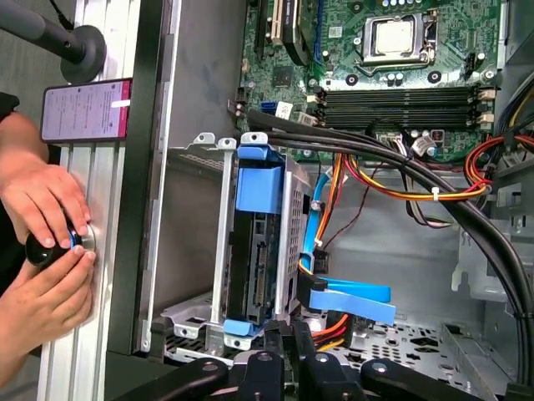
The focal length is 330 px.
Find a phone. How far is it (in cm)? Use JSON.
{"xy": [88, 112], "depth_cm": 43.6}
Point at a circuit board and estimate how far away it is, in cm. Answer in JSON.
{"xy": [468, 24], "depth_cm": 29.8}
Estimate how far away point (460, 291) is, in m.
0.302
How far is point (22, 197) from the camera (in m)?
0.392
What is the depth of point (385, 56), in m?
0.315
